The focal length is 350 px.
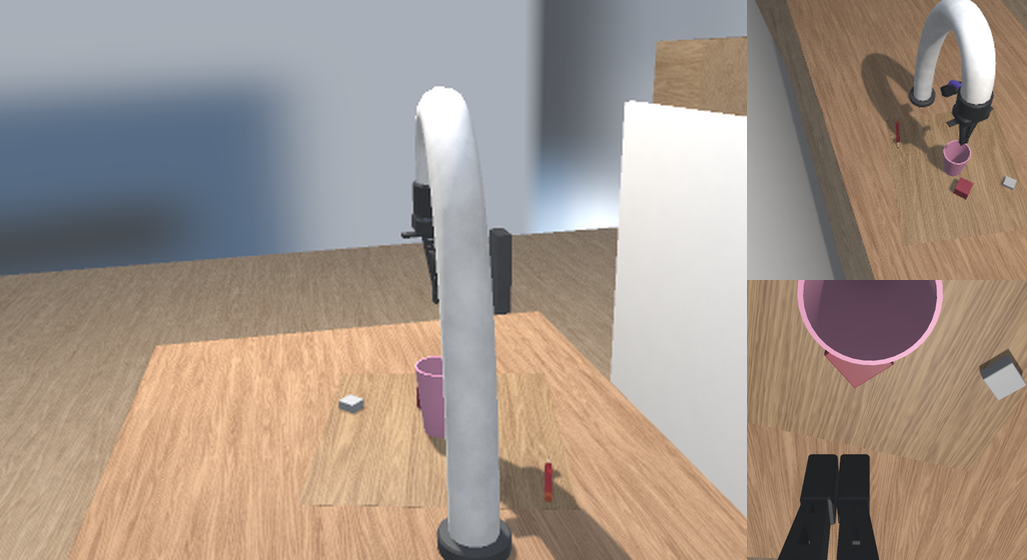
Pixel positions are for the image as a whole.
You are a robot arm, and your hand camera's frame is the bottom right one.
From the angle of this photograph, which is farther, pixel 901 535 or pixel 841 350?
pixel 901 535

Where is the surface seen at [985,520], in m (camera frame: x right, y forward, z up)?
(0.139, 0.503, -0.142)

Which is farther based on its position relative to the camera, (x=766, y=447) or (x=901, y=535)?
(x=901, y=535)

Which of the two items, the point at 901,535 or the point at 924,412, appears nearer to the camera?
the point at 924,412

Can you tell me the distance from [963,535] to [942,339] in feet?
1.08

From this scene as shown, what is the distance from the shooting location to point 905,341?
0.20 metres

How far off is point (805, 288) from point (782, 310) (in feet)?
0.42

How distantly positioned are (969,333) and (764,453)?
0.27 m

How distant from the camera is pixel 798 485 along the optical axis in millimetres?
447

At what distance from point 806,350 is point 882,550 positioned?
36.5cm

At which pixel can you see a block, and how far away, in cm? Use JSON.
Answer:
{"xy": [1002, 377], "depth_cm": 32.9}

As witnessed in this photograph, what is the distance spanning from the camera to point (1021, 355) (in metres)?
0.33

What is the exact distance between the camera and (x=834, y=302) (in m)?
0.23

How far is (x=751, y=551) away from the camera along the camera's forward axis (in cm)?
54.9

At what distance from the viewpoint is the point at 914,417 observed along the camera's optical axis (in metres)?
0.38

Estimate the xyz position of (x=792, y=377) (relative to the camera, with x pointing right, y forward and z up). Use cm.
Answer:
(-9.3, 34.0, 4.2)

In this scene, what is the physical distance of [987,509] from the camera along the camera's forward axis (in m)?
0.49

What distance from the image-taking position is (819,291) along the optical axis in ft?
0.68
